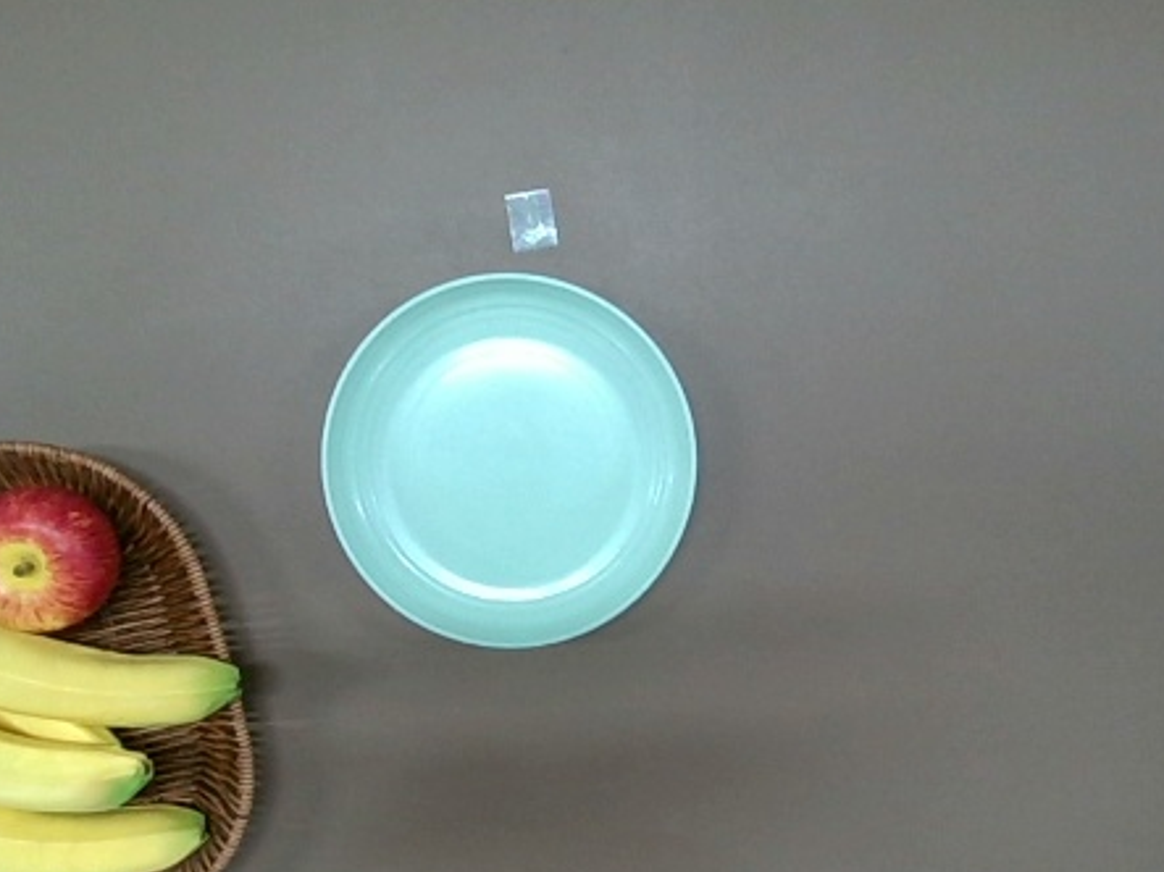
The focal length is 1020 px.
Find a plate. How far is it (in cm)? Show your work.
Location: (508, 424)
Opposite edges: (509, 274), (509, 647)
Size in pixels = 647 − 274 = 373 px
Physical size ≈ 19.7 cm
Depth = focal length × physical size ÷ size in pixels = 1020 × 19.7 ÷ 373 = 53.9 cm
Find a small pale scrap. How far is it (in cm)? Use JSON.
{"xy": [532, 216], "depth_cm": 53.8}
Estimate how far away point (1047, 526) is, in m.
0.56
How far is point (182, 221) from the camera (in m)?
0.54
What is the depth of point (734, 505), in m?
0.56
